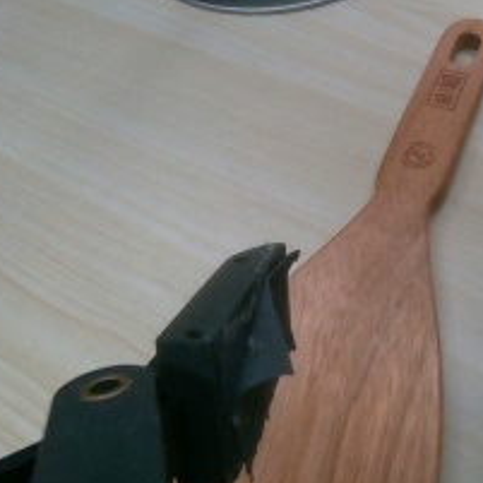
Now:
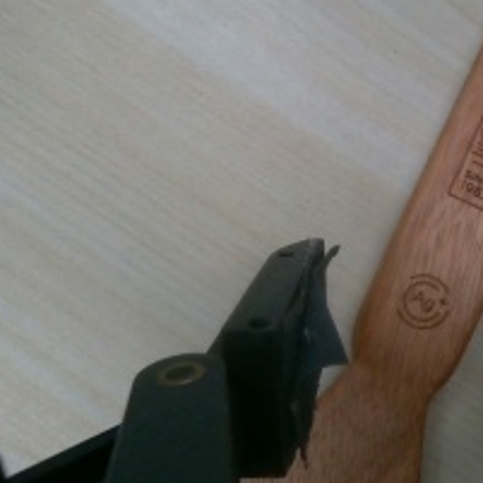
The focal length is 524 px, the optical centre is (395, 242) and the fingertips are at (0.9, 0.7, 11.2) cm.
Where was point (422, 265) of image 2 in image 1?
[415, 137]
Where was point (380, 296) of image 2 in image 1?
[391, 158]
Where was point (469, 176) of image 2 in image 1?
[438, 95]
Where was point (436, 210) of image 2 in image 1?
[419, 111]
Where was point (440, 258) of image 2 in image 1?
[426, 133]
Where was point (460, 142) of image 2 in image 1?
[430, 83]
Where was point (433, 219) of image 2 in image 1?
[418, 116]
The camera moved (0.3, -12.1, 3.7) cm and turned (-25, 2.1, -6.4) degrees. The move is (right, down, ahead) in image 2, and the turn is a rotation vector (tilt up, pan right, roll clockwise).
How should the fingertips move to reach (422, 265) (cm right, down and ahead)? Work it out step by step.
Same point in image 1: (415, 137)
Lens distortion: small
With the camera's turn undone = (415, 137) rotated by (25, -2.1, 6.4) degrees = (427, -140)
Parallax in y = -140 - 265 = -405 px
Pixels from centre = -140 - 242 = -382 px
Depth = (focal length × move down - pixels from centre × move ahead) / parallax = (524 × (-12.1) - (-382) × 3.7) / (-405) = (-6340.4 - (-1413.4)) / (-405) = -4927 / (-405) = 12.2 cm
Right of the camera = (x - centre x) × depth / focal length = (422 - 395) × 12.2 / 524 = 0.6 cm
Down from the camera = (y - centre y) × depth / focal length = (265 - 242) × 12.2 / 524 = 0.5 cm
Offset = (right, down, depth) - fingertips = (0.6, 0.5, 12.2) - (0.9, 0.7, 11.2) = (-0.3, -0.2, 1.0) cm
If I closed now, would that point be between the fingertips? maybe
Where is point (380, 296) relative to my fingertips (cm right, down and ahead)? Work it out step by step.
Same point in image 1: (391, 158)
Lens distortion: small
With the camera's turn undone = (391, 158) rotated by (25, -2.1, 6.4) degrees = (395, -114)
Parallax in y = -114 - 296 = -410 px
Pixels from centre = -114 - 242 = -356 px
Depth = (focal length × move down - pixels from centre × move ahead) / parallax = (524 × (-12.1) - (-356) × 3.7) / (-410) = (-6340.4 - (-1317.2)) / (-410) = -5023.2 / (-410) = 12.3 cm
Right of the camera = (x - centre x) × depth / focal length = (380 - 395) × 12.3 / 524 = -0.4 cm
Down from the camera = (y - centre y) × depth / focal length = (296 - 242) × 12.3 / 524 = 1.3 cm
Offset = (right, down, depth) - fingertips = (-0.4, 1.3, 12.3) - (0.9, 0.7, 11.2) = (-1.3, 0.6, 1.1) cm
If I closed now, would that point be between the fingertips? maybe
